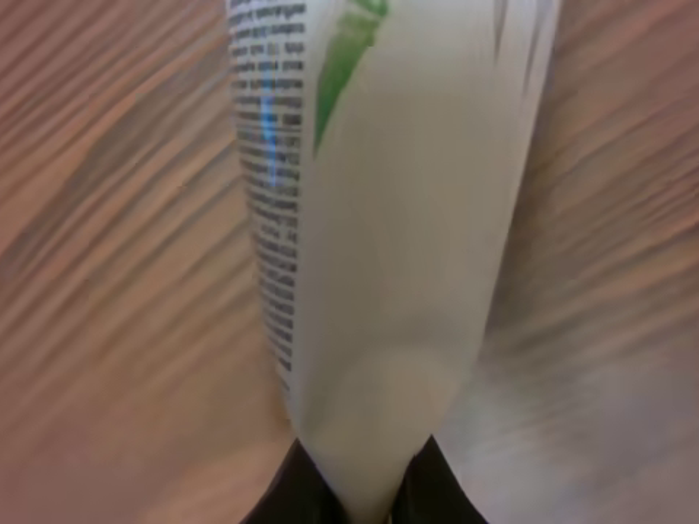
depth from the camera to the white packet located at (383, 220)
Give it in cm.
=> about 10.0 cm
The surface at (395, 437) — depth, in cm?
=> about 7.4 cm
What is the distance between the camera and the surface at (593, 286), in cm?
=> about 15.1 cm
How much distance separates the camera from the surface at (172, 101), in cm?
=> about 14.6 cm
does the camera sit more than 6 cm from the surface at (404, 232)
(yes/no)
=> yes
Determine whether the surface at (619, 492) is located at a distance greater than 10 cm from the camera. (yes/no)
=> yes
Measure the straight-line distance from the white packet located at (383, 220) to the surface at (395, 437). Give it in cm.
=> about 4.4 cm
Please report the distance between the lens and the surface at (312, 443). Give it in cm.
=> about 7.3 cm
